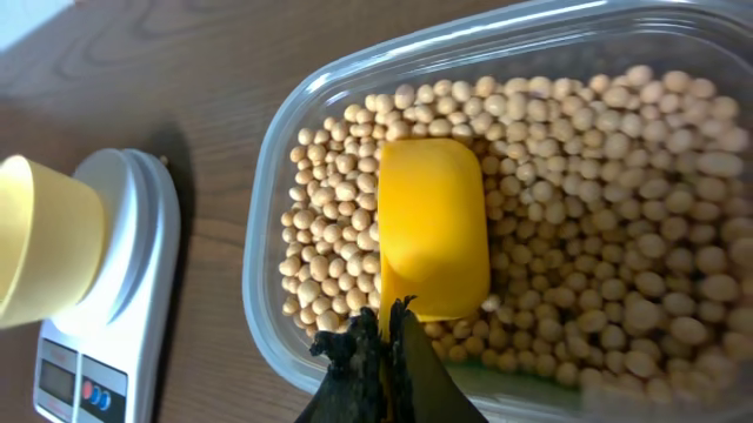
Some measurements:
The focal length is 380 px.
<question>Tell me the distance from the camera to the pale yellow bowl.
Options: 9.2 in | 2.3 in | 4.6 in</question>
<answer>9.2 in</answer>
<question>will need to grip the yellow scoop at 432,216, how wide is it
Options: 0.8 in | 1.2 in</question>
<answer>1.2 in</answer>
<question>Which is at a greater distance from the camera, the white scale or the yellow scoop at 432,216?
Options: the yellow scoop | the white scale</question>
<answer>the white scale</answer>
<question>What would the yellow scoop at 432,216 measure tip to tip?
Options: 5.7 in | 3.5 in | 2.2 in</question>
<answer>2.2 in</answer>
